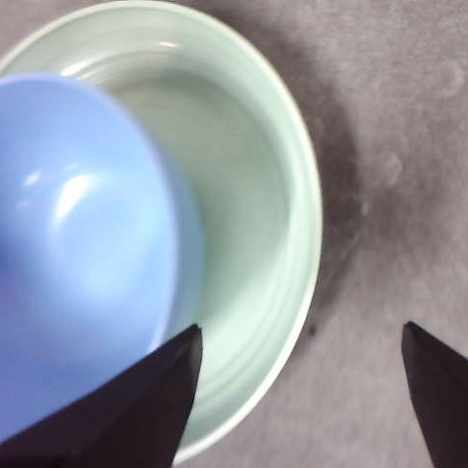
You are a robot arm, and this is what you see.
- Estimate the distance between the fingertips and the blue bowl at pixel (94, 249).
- 140 millimetres.
